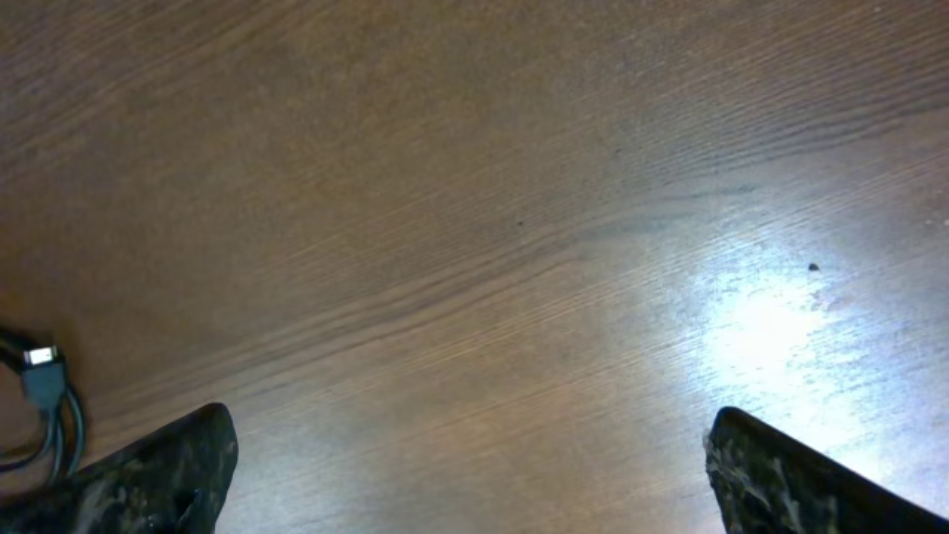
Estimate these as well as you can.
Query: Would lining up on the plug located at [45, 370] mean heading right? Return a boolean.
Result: False
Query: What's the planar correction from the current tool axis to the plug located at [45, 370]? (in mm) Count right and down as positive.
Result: [-266, 111]
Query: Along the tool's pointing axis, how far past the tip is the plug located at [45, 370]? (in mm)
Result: 169
